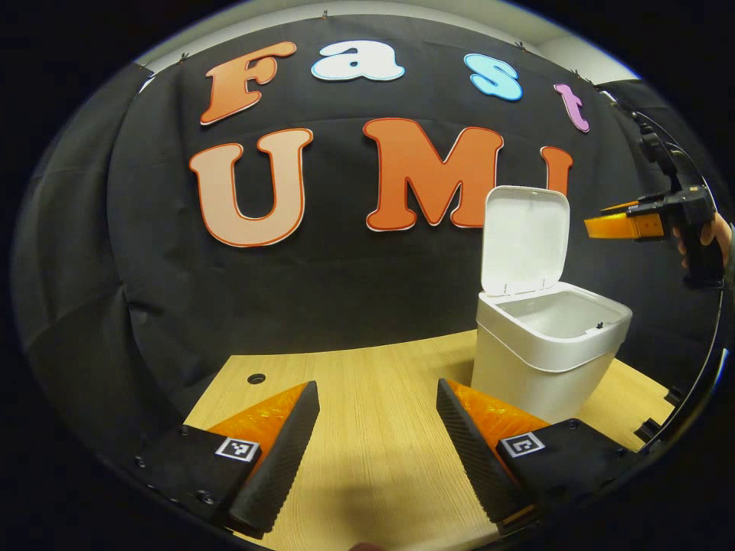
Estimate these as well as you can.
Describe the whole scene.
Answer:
A wide-angle view looks past a gripper's two jaws at a light wooden table with an open white bin on its right side. Behind it hangs a black curtain decorated with large colorful letters. At the right edge, a hand holds another gripper with orange fingers.
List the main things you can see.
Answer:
Table, open bin, colorful letters, black curtain, grippers, part of a hand
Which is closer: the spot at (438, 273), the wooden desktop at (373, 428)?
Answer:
The wooden desktop at (373, 428).
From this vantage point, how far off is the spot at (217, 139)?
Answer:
About 0.418 m from the camera.
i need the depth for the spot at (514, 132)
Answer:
0.490 m.
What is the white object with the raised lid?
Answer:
It is a white plastic trash bin with its lid open.
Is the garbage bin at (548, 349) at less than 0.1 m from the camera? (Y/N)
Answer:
N
